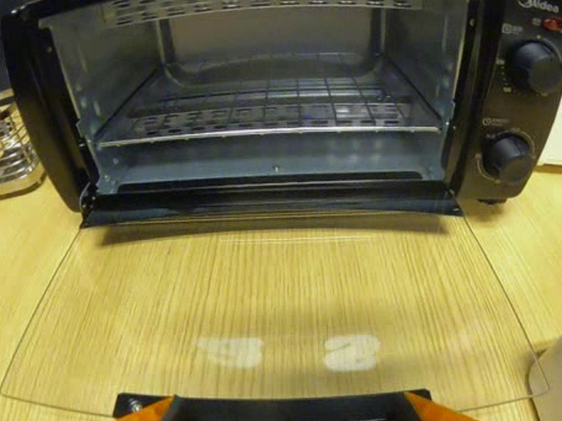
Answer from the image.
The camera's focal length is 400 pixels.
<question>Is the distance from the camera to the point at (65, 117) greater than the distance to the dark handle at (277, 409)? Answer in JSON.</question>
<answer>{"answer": true}</answer>
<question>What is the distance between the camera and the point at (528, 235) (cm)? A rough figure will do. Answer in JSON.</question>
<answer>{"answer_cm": 28}</answer>
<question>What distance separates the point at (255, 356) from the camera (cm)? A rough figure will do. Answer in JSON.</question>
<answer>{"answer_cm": 21}</answer>
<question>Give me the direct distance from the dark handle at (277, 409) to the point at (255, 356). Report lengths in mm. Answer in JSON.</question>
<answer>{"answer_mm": 56}</answer>
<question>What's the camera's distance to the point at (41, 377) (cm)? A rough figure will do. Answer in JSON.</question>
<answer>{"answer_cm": 20}</answer>
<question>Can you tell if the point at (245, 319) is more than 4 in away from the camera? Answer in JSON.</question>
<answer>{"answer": true}</answer>
